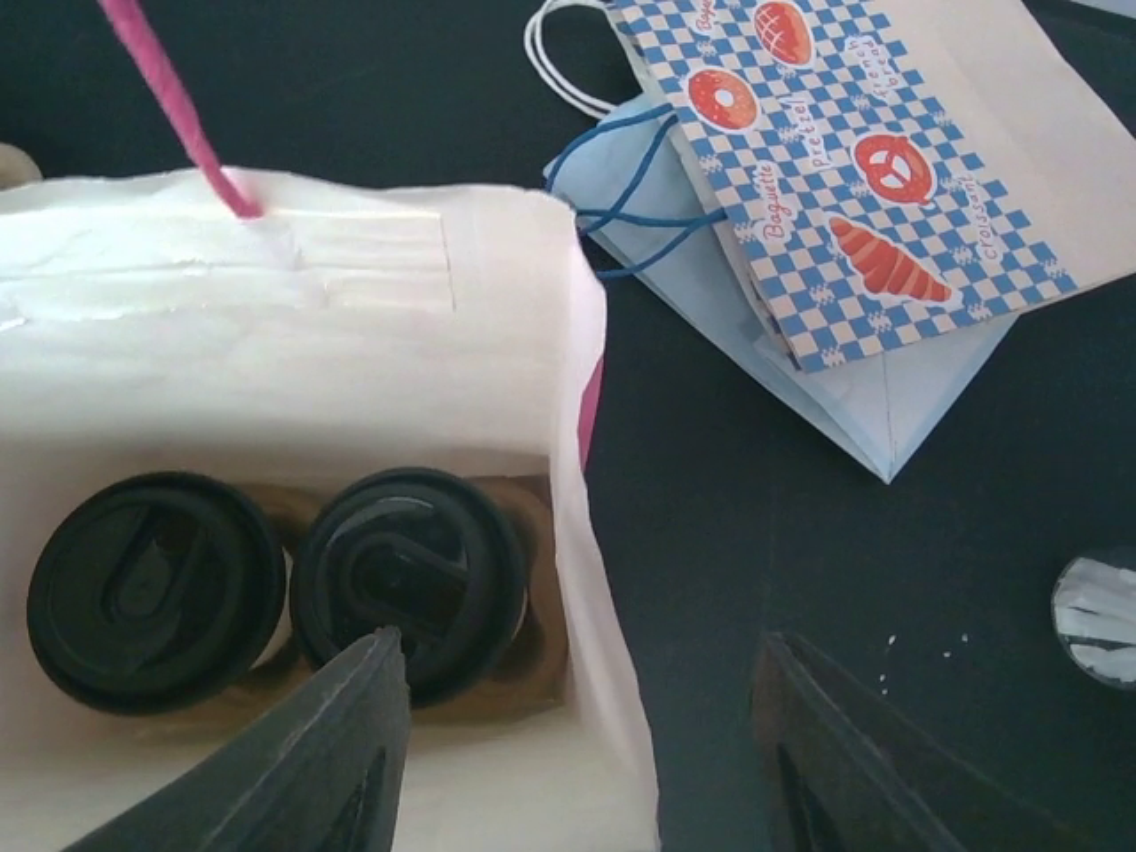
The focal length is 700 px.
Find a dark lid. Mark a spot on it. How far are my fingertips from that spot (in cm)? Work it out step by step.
Where the fingertips would meet: pixel (581, 669), depth ≈ 9.6 cm
Dark lid: pixel (155, 595), depth ≈ 24.6 cm
Ahead = object depth - fingertip depth = 24.6 - 9.6 = 15.0 cm
Right of the fingertips ≈ -14.8 cm
Down from the fingertips ≈ 2.7 cm
Straight-line distance = sqrt(ahead^2 + right^2 + down^2) = sqrt(15.0^2 + (-14.8)^2 + 2.7^2) = 21.2 cm
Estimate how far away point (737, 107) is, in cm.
40.5
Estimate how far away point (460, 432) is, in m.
0.27
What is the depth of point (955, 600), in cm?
37.9
